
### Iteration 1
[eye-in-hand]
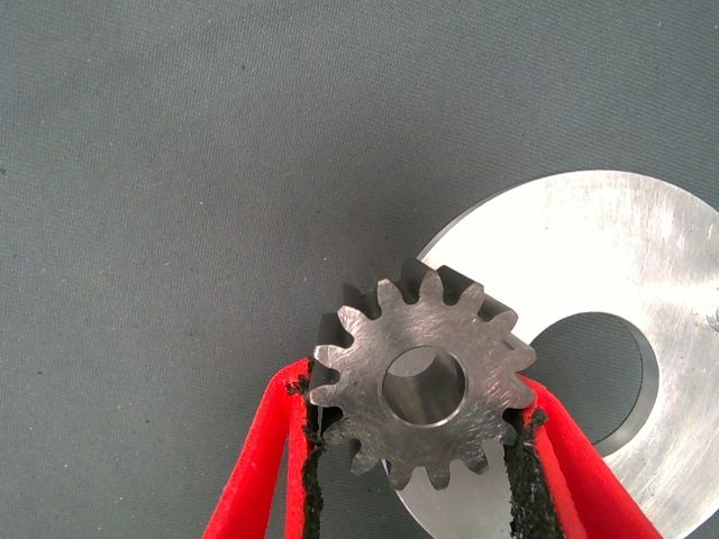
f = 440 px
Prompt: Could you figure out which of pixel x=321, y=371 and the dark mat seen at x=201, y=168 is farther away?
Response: The dark mat seen at x=201, y=168

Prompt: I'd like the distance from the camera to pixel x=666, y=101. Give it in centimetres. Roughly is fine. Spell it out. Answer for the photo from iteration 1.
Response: Thirteen centimetres


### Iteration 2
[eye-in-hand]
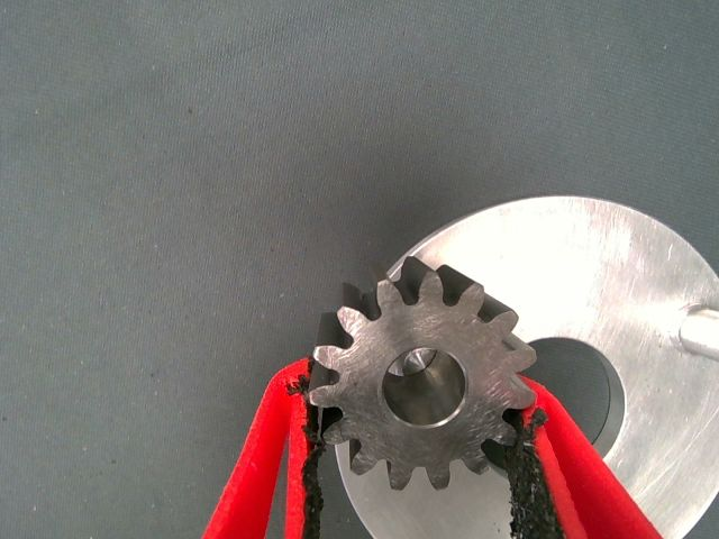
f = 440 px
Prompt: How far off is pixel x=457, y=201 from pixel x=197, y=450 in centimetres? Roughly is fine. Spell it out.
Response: Eleven centimetres

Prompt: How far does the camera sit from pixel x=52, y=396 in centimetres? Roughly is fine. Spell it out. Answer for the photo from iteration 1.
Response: Thirteen centimetres

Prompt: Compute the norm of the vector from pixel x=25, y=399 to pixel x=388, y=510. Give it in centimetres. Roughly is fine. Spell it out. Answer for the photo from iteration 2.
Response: Eleven centimetres

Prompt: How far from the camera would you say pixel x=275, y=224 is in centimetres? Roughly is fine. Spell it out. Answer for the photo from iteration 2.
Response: Thirteen centimetres

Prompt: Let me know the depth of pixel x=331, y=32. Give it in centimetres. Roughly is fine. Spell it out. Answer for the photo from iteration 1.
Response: Twelve centimetres

